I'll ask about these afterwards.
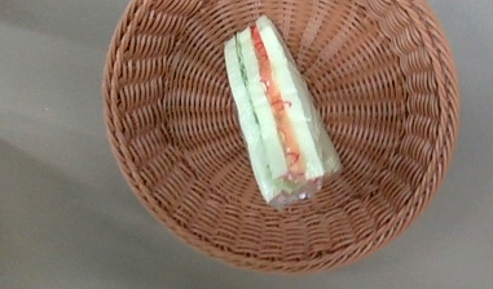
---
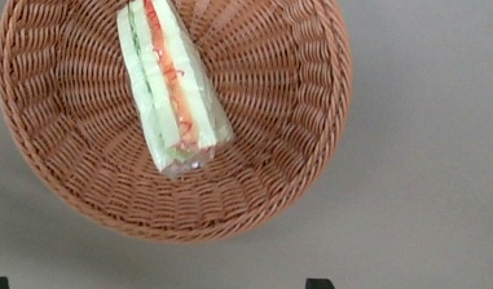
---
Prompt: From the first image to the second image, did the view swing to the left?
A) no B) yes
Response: A

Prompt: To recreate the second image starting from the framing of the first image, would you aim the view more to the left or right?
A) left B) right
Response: B

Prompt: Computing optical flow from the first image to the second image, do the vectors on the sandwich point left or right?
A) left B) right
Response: A

